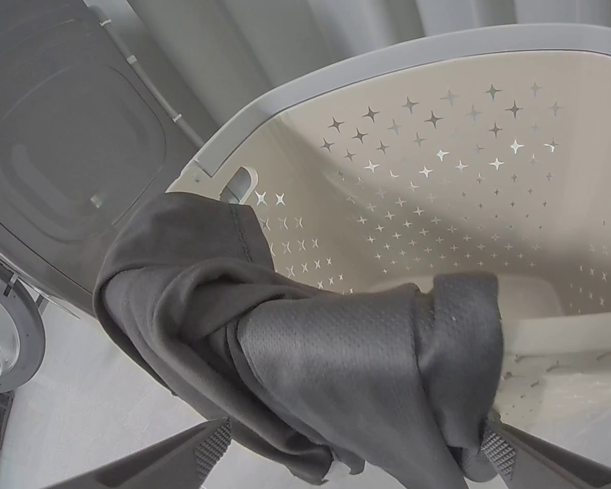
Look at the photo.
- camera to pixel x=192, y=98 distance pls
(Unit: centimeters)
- 61.8 cm
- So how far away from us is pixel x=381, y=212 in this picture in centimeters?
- 36.1 cm
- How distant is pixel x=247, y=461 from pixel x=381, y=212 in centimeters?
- 46.4 cm
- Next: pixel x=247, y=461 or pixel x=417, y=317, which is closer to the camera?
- pixel x=417, y=317
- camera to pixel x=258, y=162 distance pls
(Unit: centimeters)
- 29.0 cm
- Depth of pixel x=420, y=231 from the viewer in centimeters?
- 36.6 cm
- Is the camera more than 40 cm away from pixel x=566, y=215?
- nope
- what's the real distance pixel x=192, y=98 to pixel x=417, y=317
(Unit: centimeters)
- 73.6 cm
